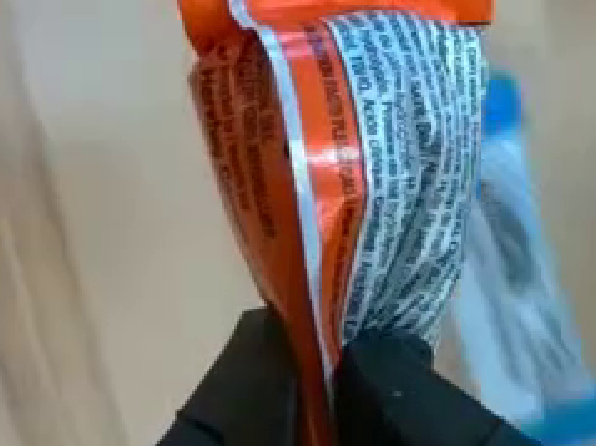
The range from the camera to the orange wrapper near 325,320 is 9.4 centimeters.
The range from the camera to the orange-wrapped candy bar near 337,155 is 9.3 centimeters.
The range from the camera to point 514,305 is 18.9 centimeters.
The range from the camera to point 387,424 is 7.6 centimeters.
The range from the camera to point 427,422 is 7.6 centimeters.
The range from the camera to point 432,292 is 10.1 centimeters.
